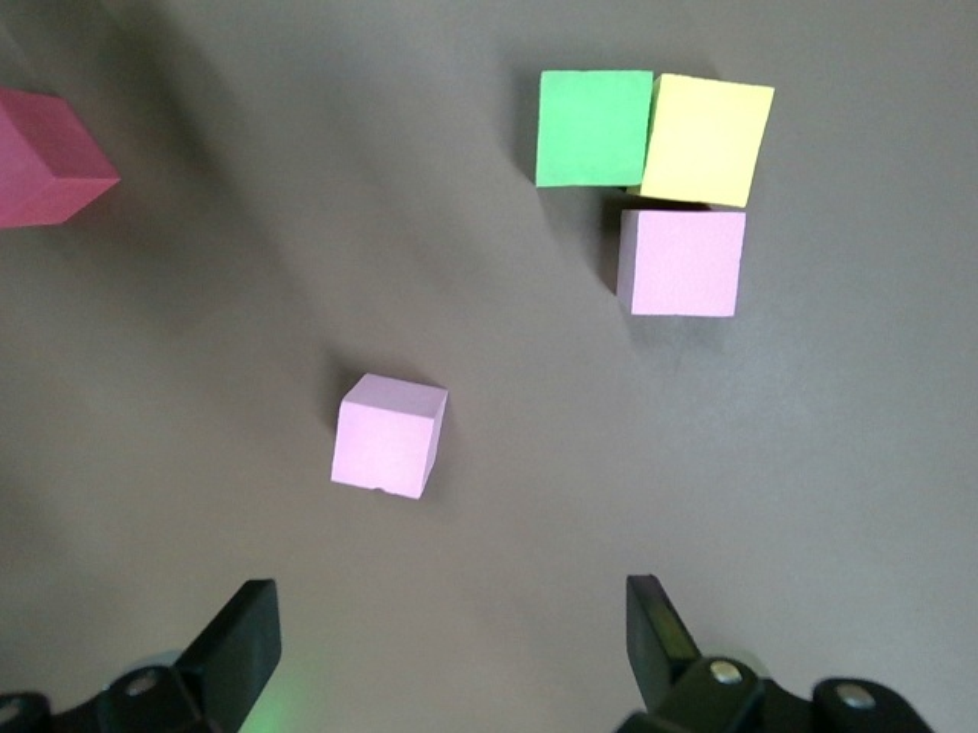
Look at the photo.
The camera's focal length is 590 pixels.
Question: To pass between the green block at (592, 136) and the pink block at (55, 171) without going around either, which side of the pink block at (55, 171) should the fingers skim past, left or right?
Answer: right

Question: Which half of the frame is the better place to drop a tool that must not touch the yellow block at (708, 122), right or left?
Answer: left

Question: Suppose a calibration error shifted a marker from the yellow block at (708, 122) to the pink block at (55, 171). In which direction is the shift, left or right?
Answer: left

